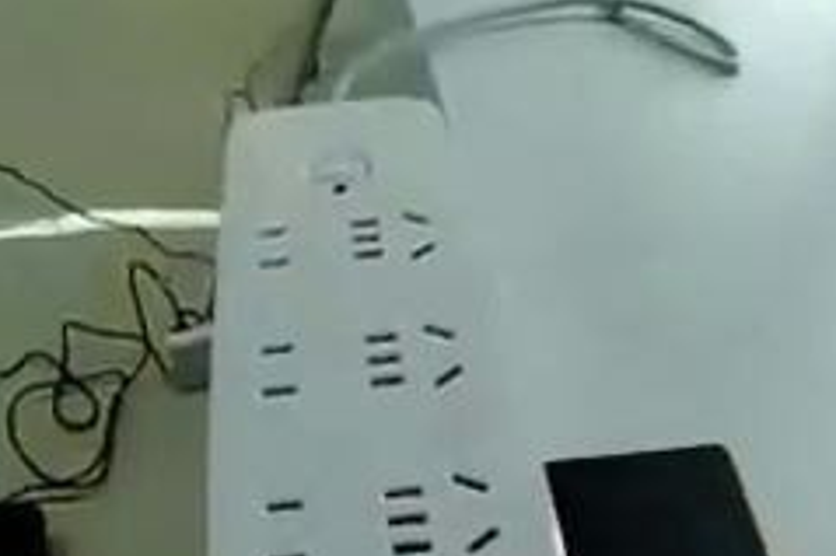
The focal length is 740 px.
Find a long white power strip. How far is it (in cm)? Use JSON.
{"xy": [386, 554], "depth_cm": 14.0}
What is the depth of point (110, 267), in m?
1.20
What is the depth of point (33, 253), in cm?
120.3
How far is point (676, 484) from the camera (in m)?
0.17
